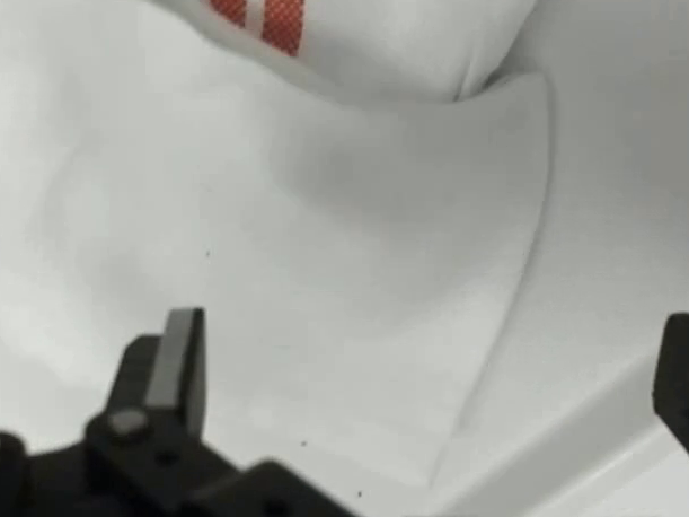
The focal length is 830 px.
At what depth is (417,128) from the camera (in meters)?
0.243

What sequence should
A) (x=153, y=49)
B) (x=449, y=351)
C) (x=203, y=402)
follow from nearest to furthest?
(x=203, y=402) < (x=153, y=49) < (x=449, y=351)

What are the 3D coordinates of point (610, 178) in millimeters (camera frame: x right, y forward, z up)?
(80, 260, 24)

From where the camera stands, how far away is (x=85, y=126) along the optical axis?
8.56 inches

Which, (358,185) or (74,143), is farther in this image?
(358,185)

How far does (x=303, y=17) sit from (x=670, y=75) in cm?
10.6

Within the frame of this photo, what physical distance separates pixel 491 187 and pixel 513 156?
12 millimetres

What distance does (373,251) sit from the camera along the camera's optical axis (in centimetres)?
26.6

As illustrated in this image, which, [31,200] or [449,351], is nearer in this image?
[31,200]

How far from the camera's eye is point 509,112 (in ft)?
0.807

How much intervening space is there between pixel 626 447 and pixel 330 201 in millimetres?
136

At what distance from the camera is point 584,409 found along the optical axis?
29.6 cm

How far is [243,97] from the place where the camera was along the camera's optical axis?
0.724ft

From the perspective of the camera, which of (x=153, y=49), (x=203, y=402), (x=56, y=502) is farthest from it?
(x=153, y=49)

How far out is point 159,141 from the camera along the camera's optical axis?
226mm

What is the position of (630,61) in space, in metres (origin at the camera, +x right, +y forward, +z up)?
(0.081, 0.242, 0.056)

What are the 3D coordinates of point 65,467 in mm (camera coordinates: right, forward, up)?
(-39, 112, -29)

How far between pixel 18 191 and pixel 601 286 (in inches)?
7.30

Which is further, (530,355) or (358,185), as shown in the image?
(530,355)

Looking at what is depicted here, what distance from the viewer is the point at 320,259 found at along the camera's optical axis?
26.3 centimetres

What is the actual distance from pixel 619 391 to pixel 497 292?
0.183 ft

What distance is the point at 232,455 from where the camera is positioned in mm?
307

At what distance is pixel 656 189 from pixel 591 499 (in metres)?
0.118
